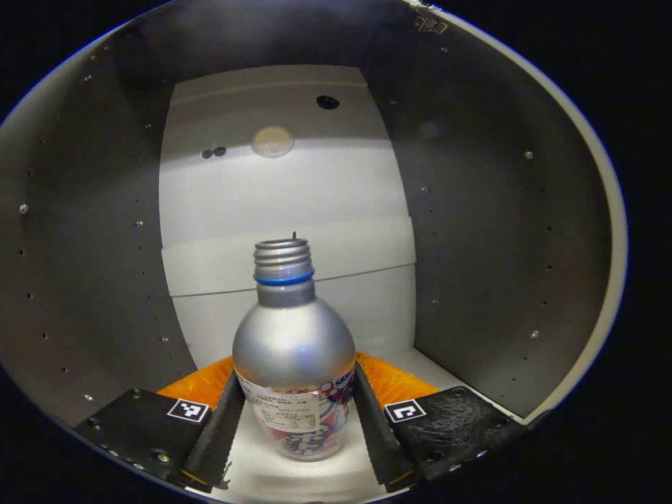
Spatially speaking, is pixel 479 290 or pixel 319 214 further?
pixel 319 214

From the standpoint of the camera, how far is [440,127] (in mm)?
180

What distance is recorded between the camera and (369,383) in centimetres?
9.8

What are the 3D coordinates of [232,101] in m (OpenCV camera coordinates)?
(-0.143, -0.261, 0.238)

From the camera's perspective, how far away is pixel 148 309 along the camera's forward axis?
0.573ft

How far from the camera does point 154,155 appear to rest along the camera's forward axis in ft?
0.662

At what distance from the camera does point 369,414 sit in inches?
2.89

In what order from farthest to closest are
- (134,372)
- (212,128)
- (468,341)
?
1. (212,128)
2. (468,341)
3. (134,372)

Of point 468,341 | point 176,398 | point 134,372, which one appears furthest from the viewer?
point 468,341

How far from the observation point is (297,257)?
3.59 inches

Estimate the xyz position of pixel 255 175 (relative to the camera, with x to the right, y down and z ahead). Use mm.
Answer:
(-96, -108, 248)

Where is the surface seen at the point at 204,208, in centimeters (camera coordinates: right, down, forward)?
(-15.9, -6.2, 23.4)

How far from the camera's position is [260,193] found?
0.817 feet

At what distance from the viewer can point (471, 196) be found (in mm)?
174

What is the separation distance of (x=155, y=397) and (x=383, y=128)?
0.400 m

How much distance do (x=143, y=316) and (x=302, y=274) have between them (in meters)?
0.211

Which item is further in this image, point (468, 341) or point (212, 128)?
point (212, 128)

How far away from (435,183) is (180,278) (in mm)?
328

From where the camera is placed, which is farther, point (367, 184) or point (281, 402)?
point (367, 184)

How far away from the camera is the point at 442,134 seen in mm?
182

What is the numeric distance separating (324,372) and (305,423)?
40 mm

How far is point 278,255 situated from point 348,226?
191 mm

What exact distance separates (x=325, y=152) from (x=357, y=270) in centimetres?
17.7
